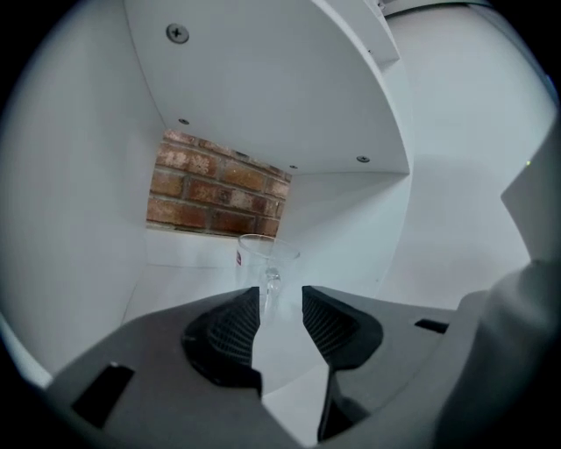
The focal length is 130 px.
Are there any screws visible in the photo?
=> Yes, several screw heads can be seen.
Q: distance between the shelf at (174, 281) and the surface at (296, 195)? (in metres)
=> approximately 0.28 m
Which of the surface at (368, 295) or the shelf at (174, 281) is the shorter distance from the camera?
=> the surface at (368, 295)
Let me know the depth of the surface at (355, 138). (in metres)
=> approximately 0.10 m
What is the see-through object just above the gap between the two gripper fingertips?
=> It is a clear cup or drinking glass.
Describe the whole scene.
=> A gripper with two dark ridged fingertips points into a white shelving unit with a curved board overhead. A clear glass or cup stands inside, just beyond the fingertips. Part of a brick wall shows through an opening at the back.
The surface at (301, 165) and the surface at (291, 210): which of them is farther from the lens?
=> the surface at (291, 210)
